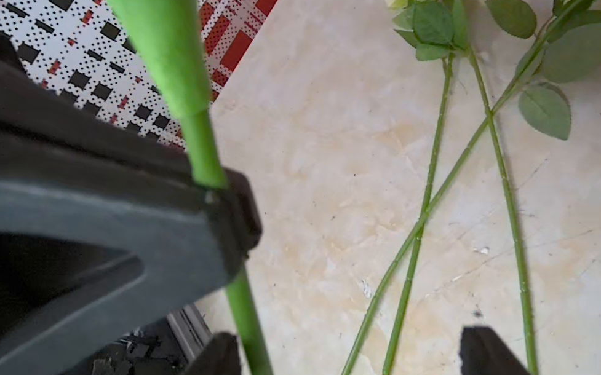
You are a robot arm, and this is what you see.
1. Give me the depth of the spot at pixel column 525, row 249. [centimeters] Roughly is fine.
33
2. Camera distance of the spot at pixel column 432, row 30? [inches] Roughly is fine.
16
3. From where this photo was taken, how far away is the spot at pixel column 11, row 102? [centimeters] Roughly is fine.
9
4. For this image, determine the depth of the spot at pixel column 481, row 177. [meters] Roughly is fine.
0.37
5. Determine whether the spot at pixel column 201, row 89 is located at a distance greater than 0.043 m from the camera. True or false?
True
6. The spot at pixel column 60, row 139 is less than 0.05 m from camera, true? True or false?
False
